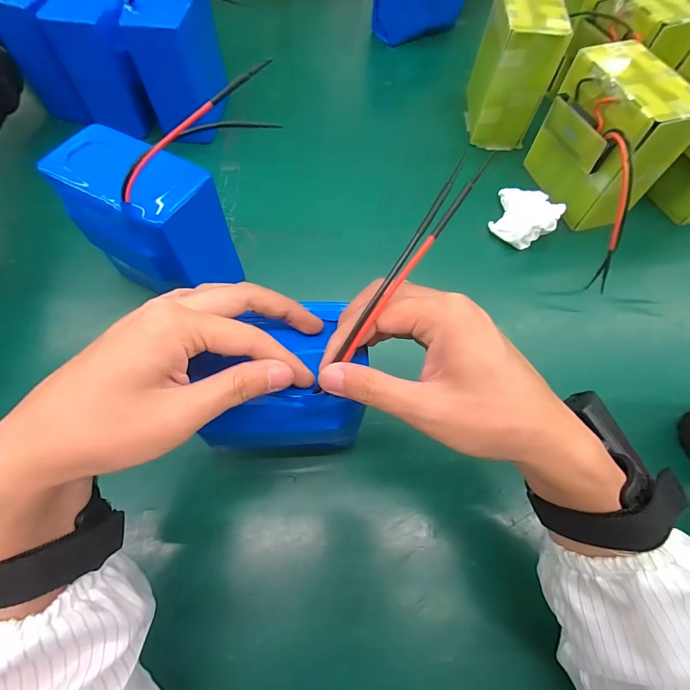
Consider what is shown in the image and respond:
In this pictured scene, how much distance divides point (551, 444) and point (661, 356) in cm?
33.0

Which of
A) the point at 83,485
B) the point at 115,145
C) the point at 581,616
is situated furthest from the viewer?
the point at 115,145

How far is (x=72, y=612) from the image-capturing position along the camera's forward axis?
17.0 centimetres

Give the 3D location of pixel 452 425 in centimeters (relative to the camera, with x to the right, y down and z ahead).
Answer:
(5.3, 4.0, 18.4)

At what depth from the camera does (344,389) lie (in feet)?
0.685

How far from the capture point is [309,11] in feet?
2.489

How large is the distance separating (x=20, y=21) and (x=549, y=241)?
2.309 ft

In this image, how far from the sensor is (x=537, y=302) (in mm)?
453

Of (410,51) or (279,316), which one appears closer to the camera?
(279,316)

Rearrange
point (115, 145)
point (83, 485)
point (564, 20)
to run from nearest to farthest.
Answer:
point (83, 485) < point (115, 145) < point (564, 20)

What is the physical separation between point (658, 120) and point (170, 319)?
0.476m

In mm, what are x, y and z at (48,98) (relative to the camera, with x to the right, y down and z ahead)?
(-435, -360, 530)

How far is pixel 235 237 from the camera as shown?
463 mm

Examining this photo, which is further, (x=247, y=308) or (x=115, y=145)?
(x=115, y=145)

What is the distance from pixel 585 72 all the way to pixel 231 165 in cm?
44.4

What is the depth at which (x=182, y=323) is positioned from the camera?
0.559ft

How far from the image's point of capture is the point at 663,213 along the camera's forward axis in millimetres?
519

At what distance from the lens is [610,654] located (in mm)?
200

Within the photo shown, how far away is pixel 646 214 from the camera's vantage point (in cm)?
52.8

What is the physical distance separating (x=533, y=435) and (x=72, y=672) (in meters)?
0.250

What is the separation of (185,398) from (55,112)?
2.133 feet

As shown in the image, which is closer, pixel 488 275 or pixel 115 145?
pixel 115 145

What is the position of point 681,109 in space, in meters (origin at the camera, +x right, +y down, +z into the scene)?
(0.325, -0.227, 0.373)
